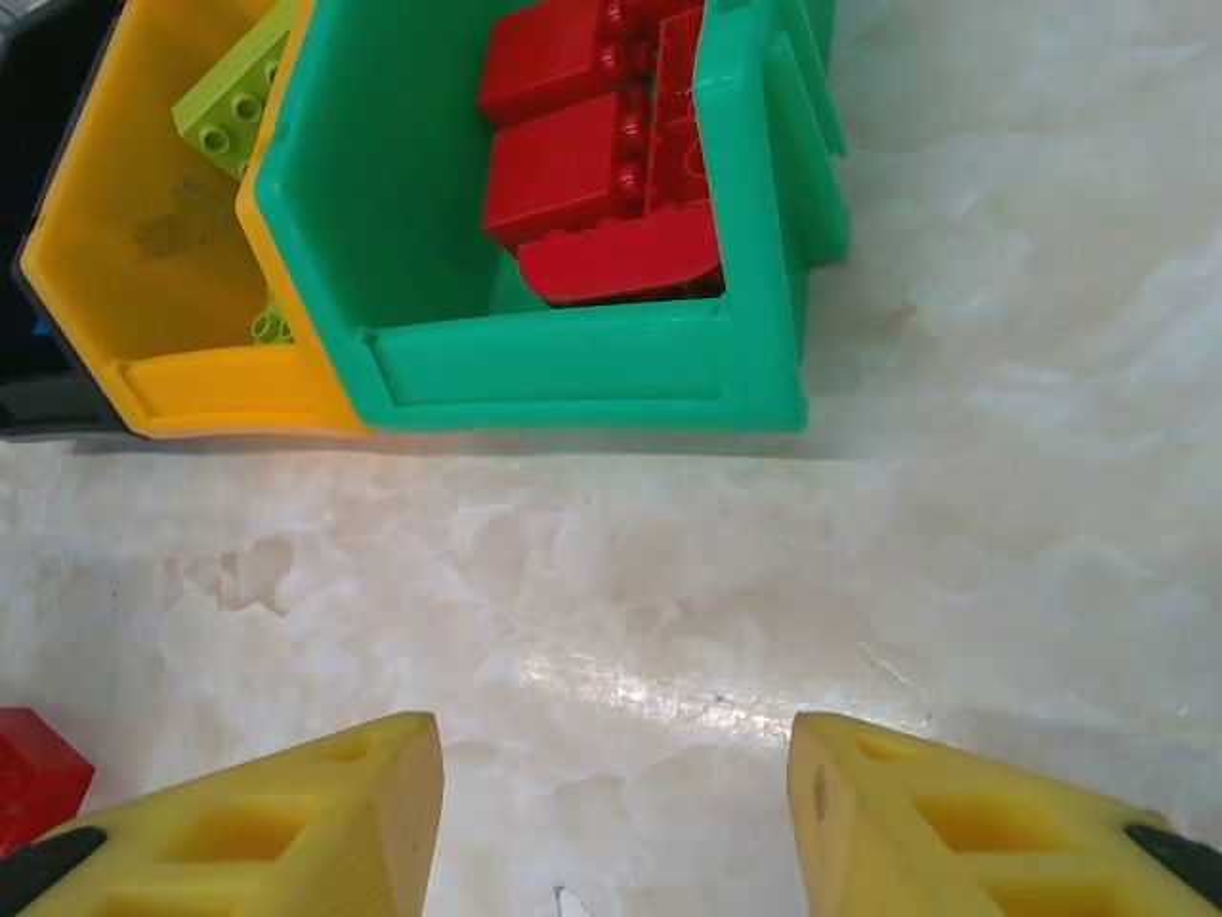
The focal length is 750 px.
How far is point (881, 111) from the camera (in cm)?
19.2
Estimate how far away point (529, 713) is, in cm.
19.1
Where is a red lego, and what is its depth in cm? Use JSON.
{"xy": [566, 170], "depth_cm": 19.2}
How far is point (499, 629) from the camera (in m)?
0.203
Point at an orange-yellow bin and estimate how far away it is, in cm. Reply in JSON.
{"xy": [138, 258], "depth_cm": 25.9}
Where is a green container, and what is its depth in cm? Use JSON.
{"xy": [440, 339], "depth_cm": 18.0}
